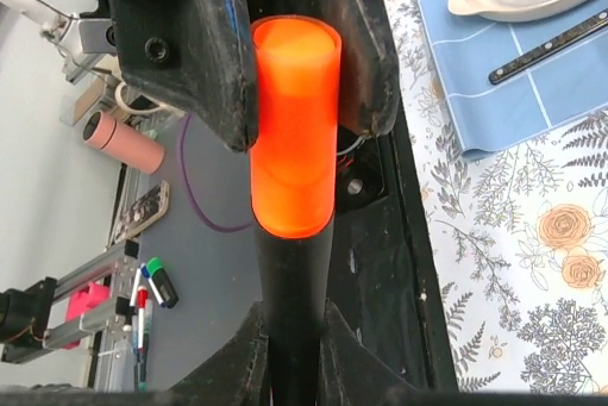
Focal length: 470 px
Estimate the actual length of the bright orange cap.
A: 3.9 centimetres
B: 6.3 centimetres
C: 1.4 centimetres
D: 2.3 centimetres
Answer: A
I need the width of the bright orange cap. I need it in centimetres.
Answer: 1.3 centimetres
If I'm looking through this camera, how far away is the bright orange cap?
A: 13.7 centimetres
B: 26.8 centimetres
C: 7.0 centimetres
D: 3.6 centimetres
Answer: C
